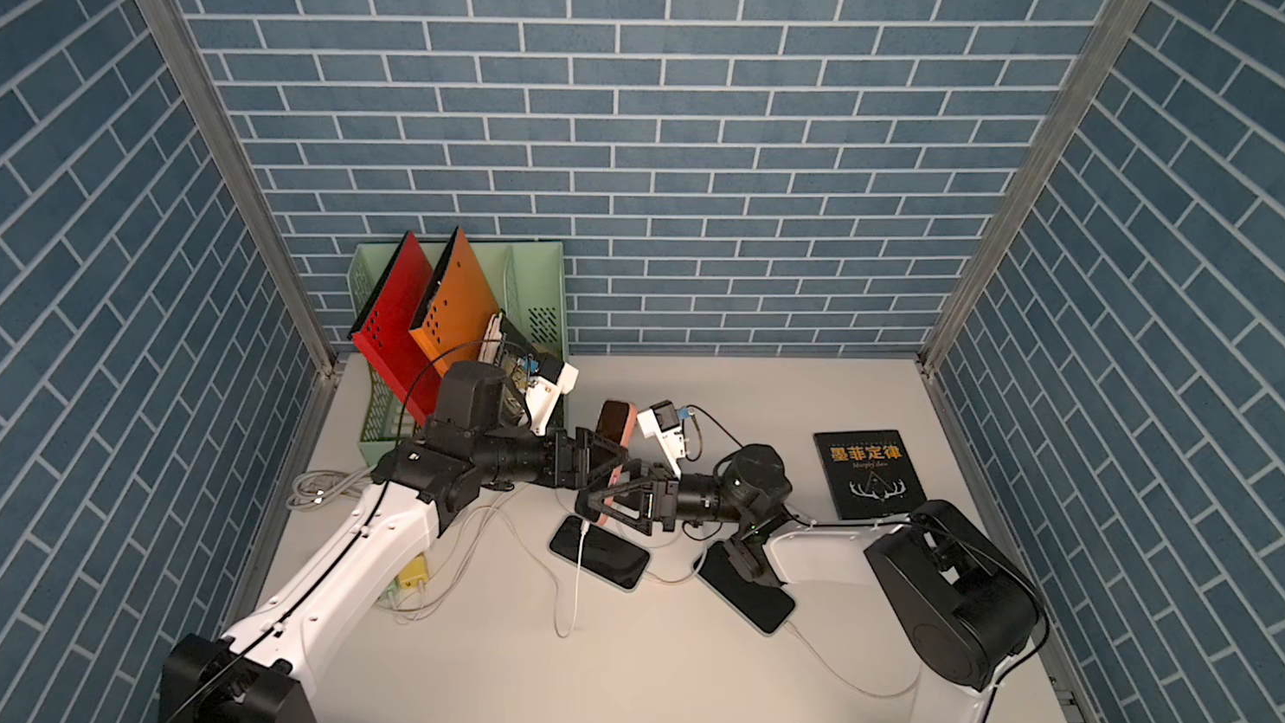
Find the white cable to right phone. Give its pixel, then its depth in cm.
(787, 622), 89.8 cm
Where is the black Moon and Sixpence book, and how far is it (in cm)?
(518, 354), 99.9 cm
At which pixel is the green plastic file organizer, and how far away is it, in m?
(529, 286), 1.075 m
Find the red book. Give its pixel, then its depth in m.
(404, 300), 0.878 m
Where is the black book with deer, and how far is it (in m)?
(867, 472), 1.055 m
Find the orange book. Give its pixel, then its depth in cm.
(458, 305), 90.3 cm
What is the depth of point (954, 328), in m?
1.206
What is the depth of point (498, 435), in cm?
67.0
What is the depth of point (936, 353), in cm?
124.2
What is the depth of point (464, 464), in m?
0.591
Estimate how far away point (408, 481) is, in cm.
56.3
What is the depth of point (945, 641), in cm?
50.3
